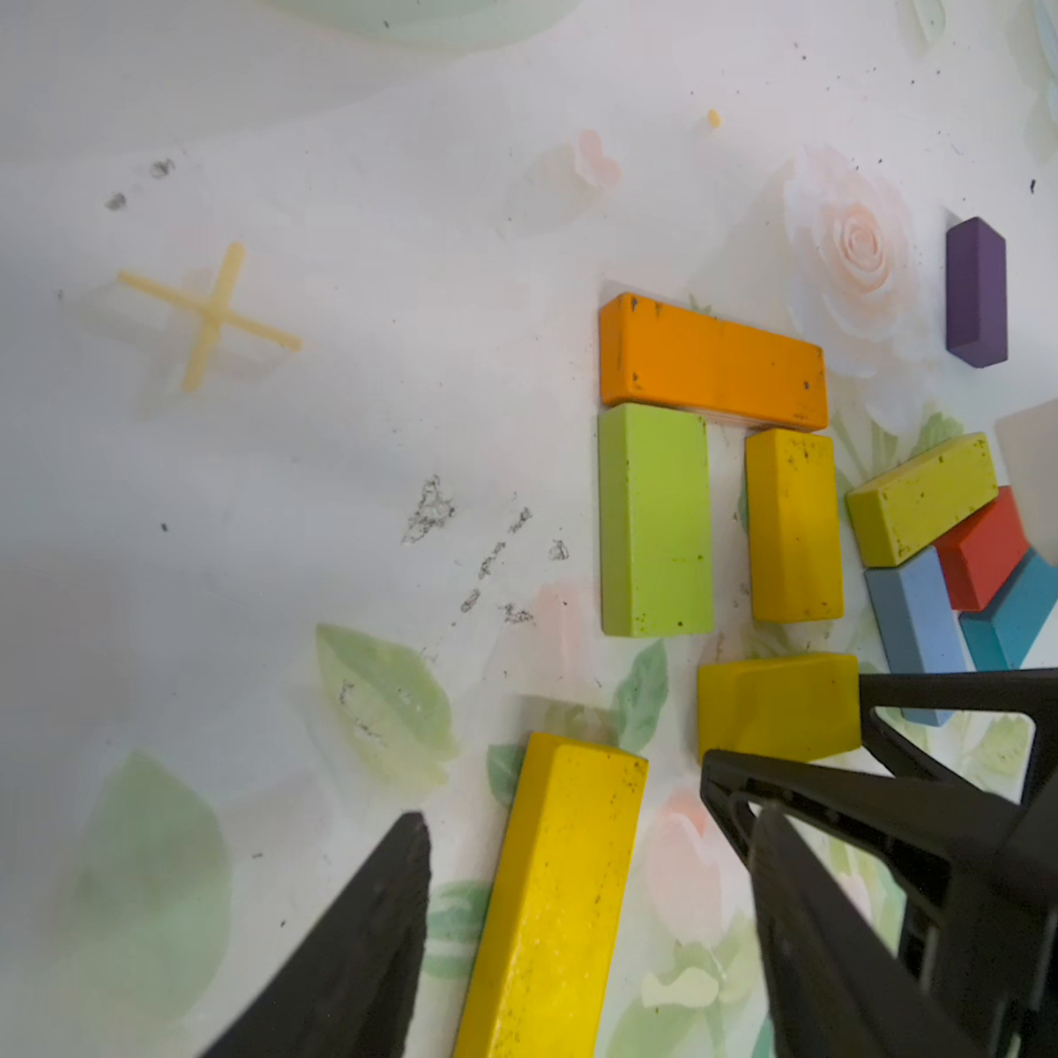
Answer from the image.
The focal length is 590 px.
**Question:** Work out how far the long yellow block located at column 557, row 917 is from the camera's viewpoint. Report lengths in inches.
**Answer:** 5.5 in

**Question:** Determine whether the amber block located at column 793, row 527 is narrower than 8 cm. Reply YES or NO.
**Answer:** YES

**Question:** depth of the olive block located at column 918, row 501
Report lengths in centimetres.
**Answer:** 23.4 cm

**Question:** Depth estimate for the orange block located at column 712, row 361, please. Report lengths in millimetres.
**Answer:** 181 mm

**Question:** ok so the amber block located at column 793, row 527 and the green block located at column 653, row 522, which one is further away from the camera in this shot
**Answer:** the amber block

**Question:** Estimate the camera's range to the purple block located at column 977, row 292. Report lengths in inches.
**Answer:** 10.9 in

